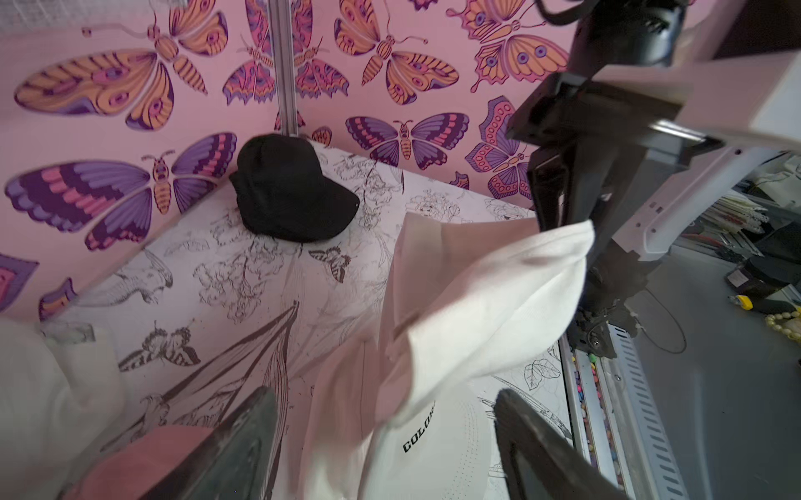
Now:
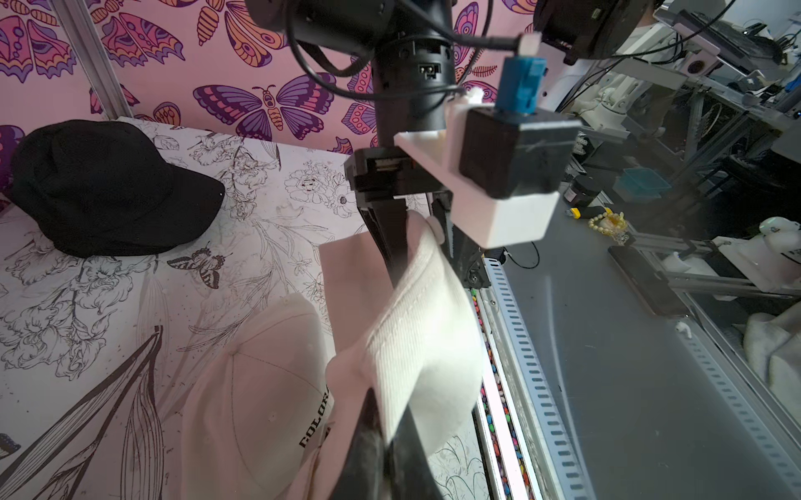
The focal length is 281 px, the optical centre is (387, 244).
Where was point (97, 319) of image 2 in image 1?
[257, 283]
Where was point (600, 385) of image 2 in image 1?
out of view
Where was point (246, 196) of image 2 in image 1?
[373, 210]
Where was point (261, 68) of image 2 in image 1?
[405, 106]
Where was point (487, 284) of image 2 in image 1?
[611, 354]
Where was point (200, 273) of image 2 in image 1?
[331, 267]
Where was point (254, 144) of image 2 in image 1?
[384, 168]
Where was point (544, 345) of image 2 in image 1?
[686, 450]
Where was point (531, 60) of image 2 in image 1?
moved
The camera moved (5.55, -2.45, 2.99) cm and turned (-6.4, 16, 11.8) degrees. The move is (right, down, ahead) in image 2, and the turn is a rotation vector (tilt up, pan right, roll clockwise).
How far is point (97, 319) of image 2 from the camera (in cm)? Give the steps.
In image 1: (257, 283)
Lens distortion: small
Corrected for the turn = (257, 283) rotated by (6.4, -16, -11.8) degrees = (159, 295)
Parallax in x = 159 − 97 = 62 px
Pixels from centre = 159 − 387 = -228 px
Depth = (focal length × move right − pixels from centre × move ahead) ÷ parallax = (281 × 5.55 − (-228) × 2.99) ÷ 62 = (1559.55 − (-681.72)) ÷ 62 = 2241.27 ÷ 62 = 36.1 cm
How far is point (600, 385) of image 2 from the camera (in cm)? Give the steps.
In image 1: out of view, so can't triangulate
Depth ≈ 45.1 cm
